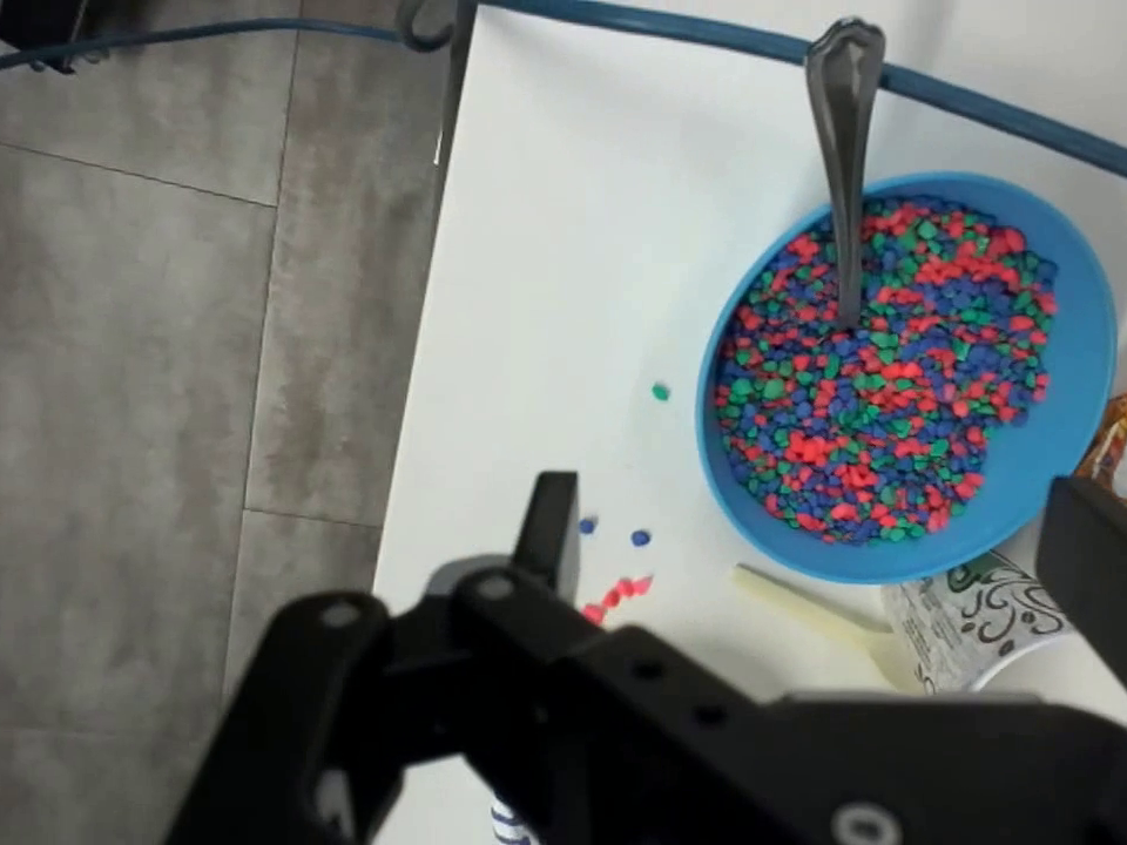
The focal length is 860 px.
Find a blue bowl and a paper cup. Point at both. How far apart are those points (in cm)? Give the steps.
Blue bowl: pixel (1066, 411), depth ≈ 37.8 cm
Paper cup: pixel (970, 610), depth ≈ 37.5 cm
Offset across the image ≈ 9.7 cm
Depth offset = 37.8 - 37.5 = 0.3 cm
Total distance = sqrt(offset across the image^2 + depth offset^2) = sqrt(9.7^2 + 0.3^2) = 9.7 cm
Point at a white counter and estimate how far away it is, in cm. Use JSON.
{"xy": [560, 259], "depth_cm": 36.7}
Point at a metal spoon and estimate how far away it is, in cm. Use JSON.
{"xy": [844, 130], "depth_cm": 27.9}
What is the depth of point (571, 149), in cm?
35.0
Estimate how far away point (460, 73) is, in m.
0.343
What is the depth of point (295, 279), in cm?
119.9
